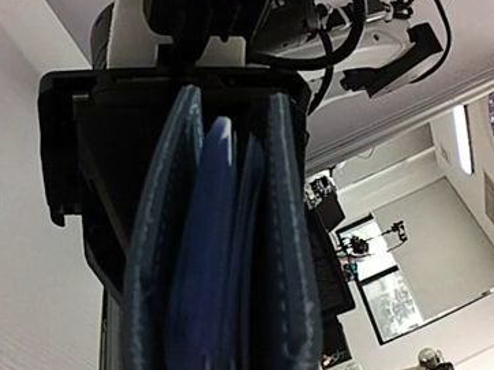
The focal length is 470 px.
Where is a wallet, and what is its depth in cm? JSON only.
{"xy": [221, 311], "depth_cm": 5.5}
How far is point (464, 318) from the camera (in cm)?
457.6
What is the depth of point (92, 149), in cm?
13.4
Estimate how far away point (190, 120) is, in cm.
8.5
